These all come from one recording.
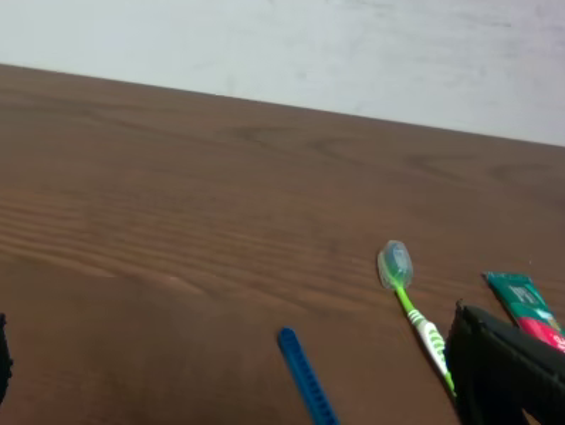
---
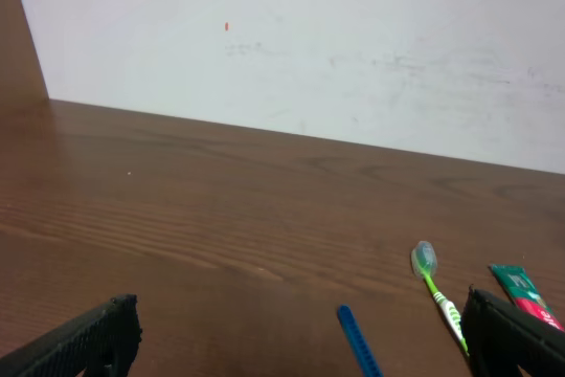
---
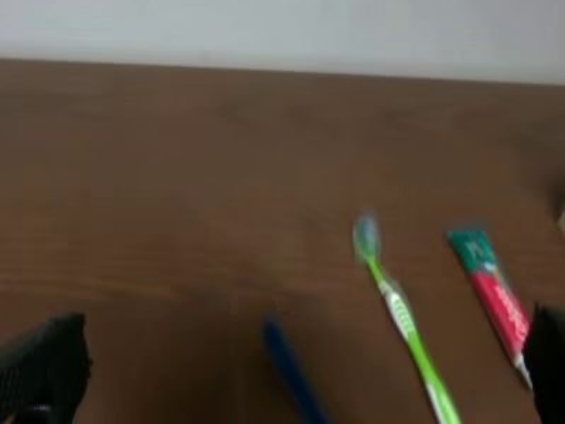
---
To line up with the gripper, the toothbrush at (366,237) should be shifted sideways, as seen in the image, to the left.
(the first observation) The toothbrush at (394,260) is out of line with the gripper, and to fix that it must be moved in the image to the left.
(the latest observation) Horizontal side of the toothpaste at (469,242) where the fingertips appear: left
